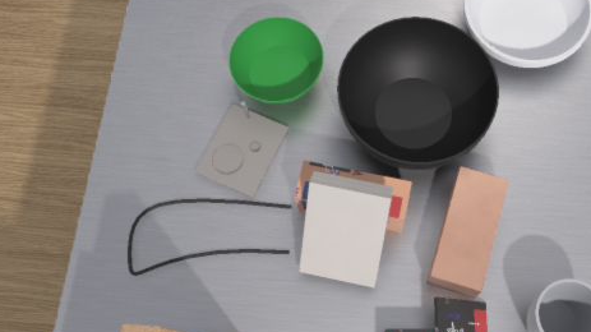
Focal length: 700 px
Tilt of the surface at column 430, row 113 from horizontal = 0°
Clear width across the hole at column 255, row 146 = 1.5 cm
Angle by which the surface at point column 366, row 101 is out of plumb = 53°
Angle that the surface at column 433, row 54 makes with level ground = 50°
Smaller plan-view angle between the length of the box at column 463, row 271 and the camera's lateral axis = 71°
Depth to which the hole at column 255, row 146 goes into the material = 0.5 cm
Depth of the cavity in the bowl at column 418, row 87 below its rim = 7.7 cm
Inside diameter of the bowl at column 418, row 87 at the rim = 18.6 cm
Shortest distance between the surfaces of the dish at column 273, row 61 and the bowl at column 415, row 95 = 2.9 cm
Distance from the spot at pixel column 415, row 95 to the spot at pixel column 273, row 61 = 19.1 cm
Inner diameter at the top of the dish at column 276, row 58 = 11.6 cm
